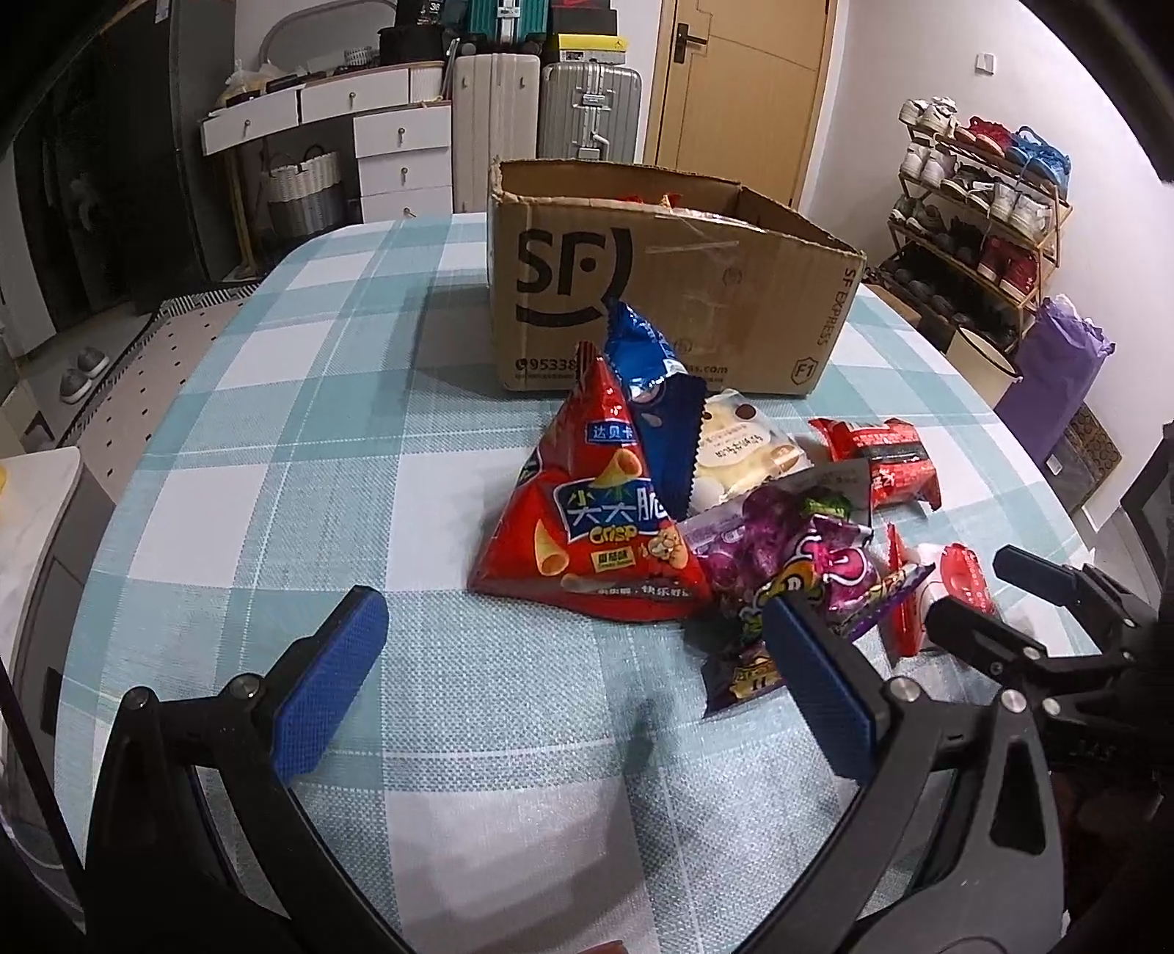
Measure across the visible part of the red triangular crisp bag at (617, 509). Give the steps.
Real span ≈ 6.3 cm
Edge pixels: (524, 463), (689, 544)
Span in pixels = √((689 − 524)² + (544 − 463)²) = 184 px
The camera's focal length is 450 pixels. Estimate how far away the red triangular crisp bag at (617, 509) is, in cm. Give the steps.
Depth = focal length × real span / span in pixels = 450 × 6.3 / 184 = 15.4 cm
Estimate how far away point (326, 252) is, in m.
0.398
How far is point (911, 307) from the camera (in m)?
1.254
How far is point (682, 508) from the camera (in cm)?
17.2
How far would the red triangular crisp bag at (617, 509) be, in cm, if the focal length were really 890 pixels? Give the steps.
Depth = focal length × real span / span in pixels = 890 × 6.3 / 184 = 30.5 cm
